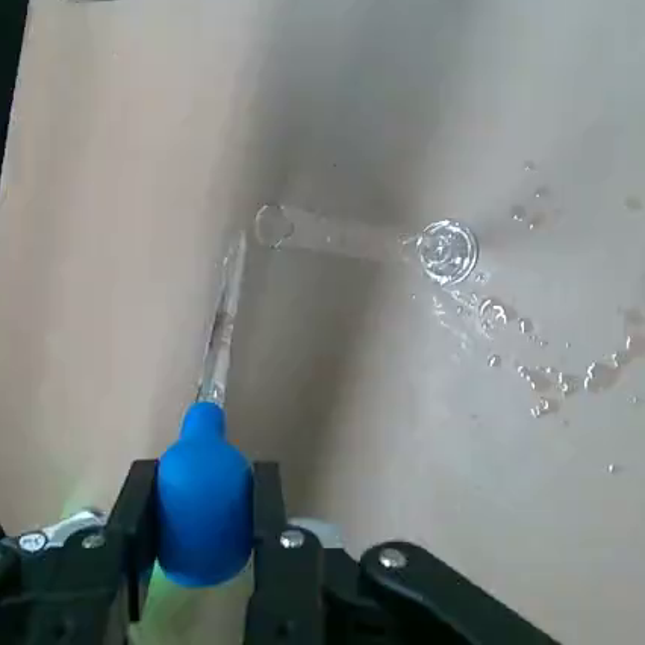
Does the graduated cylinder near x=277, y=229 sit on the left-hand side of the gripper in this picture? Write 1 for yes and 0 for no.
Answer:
0
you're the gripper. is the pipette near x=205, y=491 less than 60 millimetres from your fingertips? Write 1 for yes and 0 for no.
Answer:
1
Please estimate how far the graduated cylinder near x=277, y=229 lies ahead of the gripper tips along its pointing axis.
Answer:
0.233 metres along the approach axis.
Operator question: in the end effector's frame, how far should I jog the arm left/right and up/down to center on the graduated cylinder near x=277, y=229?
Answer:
Go 0.031 metres right and 0.064 metres up.
